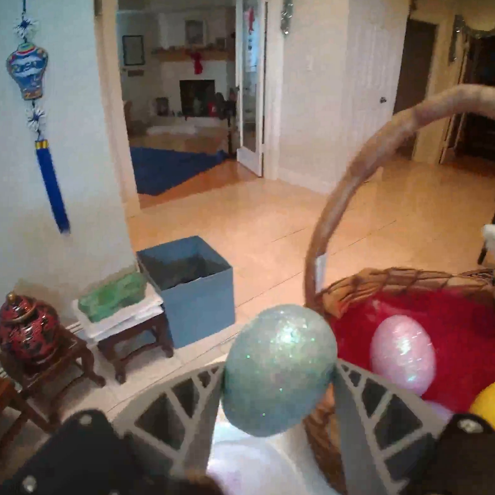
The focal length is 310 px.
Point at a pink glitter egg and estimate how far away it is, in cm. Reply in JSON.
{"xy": [402, 353], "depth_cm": 18.5}
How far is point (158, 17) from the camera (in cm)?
433.7
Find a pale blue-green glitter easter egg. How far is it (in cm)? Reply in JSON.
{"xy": [281, 359], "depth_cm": 10.4}
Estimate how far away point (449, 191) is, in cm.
350.6
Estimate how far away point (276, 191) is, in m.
3.161
